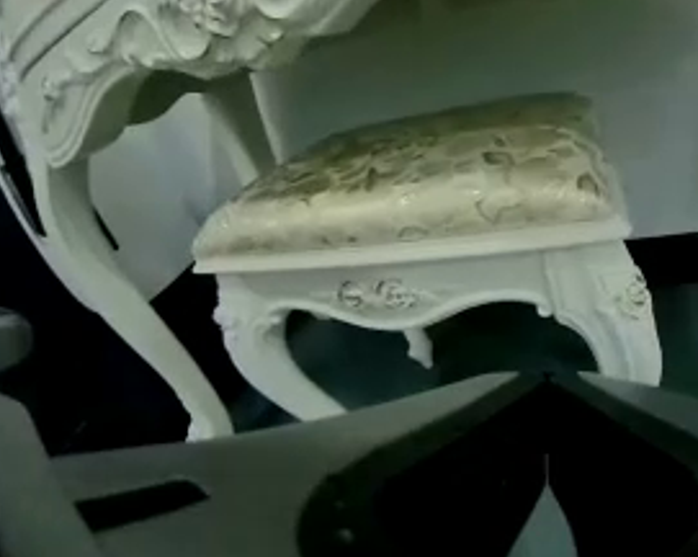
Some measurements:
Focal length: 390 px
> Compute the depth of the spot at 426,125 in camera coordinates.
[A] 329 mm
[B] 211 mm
[A] 329 mm
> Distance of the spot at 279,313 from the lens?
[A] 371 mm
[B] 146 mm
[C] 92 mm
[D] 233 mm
[A] 371 mm
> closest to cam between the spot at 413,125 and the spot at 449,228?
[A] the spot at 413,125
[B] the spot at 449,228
[B] the spot at 449,228
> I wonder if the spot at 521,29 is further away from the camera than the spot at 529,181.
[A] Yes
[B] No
[A] Yes
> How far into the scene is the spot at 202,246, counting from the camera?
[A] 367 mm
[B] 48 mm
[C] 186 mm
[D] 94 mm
[A] 367 mm
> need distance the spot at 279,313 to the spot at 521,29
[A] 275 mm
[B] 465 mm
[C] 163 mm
[B] 465 mm
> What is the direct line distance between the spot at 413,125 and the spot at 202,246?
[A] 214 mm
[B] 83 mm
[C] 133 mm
[A] 214 mm
